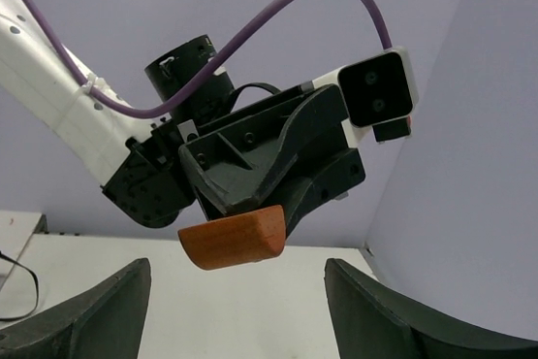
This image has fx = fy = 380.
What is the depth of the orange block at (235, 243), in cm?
14.6
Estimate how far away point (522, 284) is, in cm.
52.5
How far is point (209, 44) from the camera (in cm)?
29.8
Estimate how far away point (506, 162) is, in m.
0.56
